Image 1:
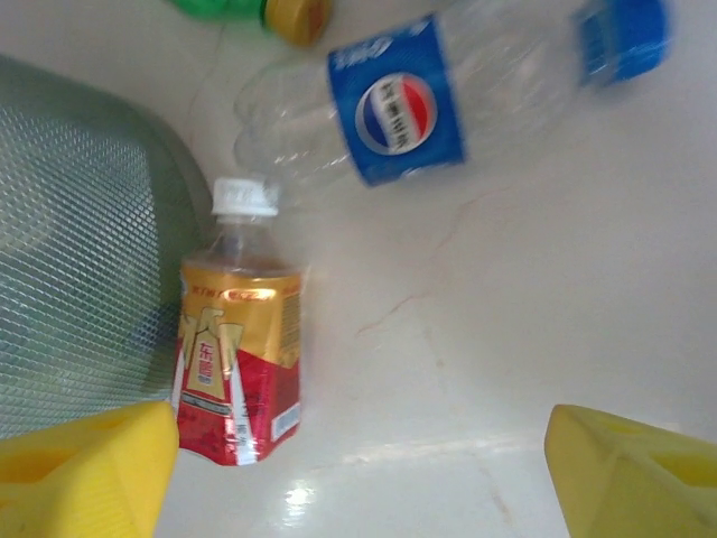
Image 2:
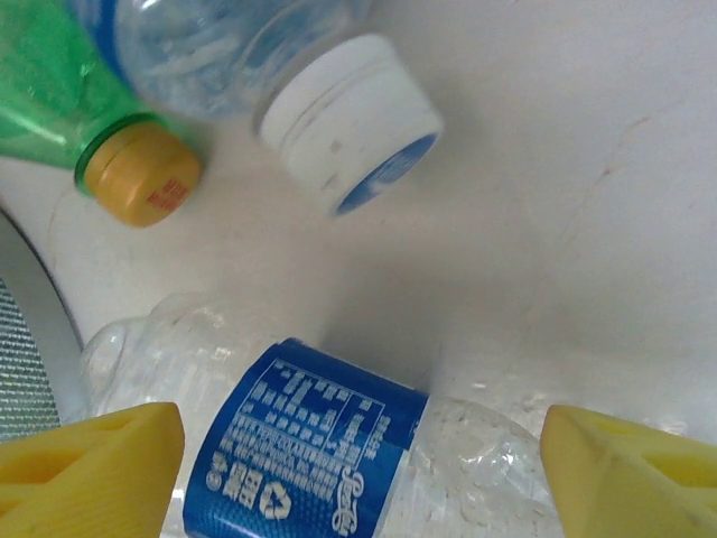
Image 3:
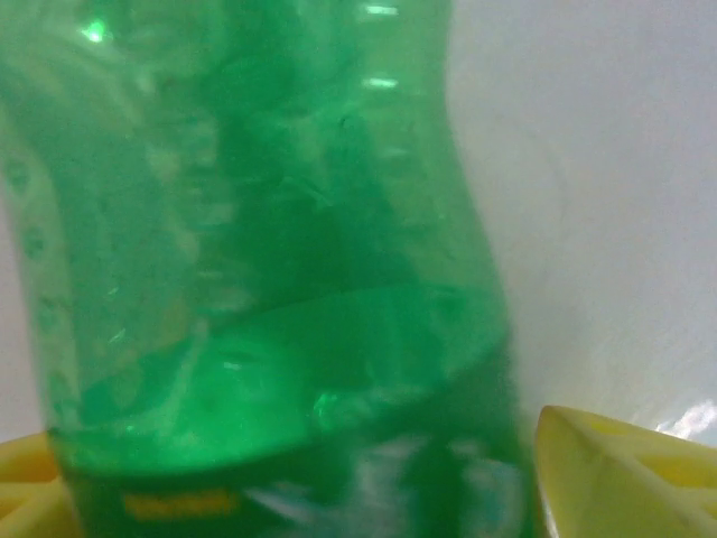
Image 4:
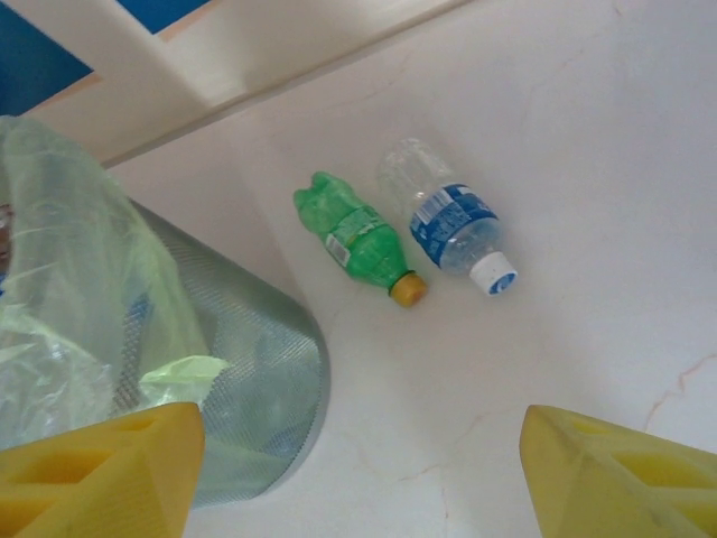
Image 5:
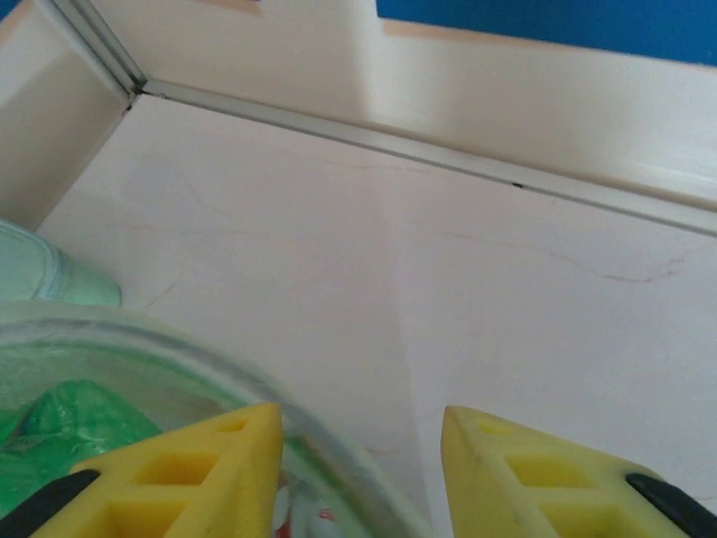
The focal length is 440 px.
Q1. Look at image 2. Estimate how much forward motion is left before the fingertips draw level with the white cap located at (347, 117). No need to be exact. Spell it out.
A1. Thirteen millimetres.

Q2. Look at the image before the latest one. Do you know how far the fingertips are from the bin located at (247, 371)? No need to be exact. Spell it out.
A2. Two hundred thirty-seven millimetres.

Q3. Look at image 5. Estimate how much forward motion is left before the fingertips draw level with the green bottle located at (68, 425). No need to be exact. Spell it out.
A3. Forty-two millimetres.

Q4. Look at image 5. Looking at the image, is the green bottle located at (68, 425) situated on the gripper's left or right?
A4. Left.

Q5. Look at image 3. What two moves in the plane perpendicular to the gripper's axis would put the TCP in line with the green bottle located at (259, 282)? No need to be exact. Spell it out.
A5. Twenty-two millimetres left / twenty-nine millimetres up.

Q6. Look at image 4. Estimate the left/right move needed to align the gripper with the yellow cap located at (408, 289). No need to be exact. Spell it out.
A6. Forty-one millimetres right.

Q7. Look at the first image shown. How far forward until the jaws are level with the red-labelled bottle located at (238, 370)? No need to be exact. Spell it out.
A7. Eighty-six millimetres.

